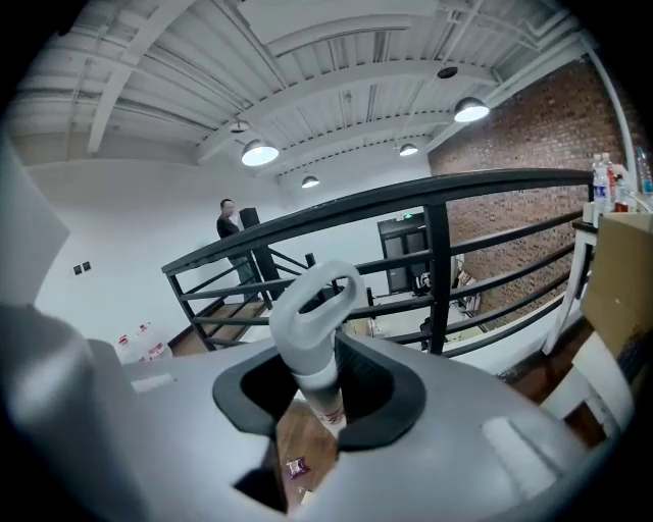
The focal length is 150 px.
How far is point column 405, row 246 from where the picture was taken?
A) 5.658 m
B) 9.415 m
A) 5.658 m
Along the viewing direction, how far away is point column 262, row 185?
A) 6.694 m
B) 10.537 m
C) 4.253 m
C) 4.253 m
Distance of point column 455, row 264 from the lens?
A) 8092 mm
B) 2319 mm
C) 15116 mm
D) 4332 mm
D) 4332 mm
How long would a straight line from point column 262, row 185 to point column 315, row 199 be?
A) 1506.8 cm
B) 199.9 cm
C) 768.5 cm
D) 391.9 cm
B) 199.9 cm
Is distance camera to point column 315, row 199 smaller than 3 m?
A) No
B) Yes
A) No
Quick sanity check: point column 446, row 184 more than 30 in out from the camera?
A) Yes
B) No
B) No
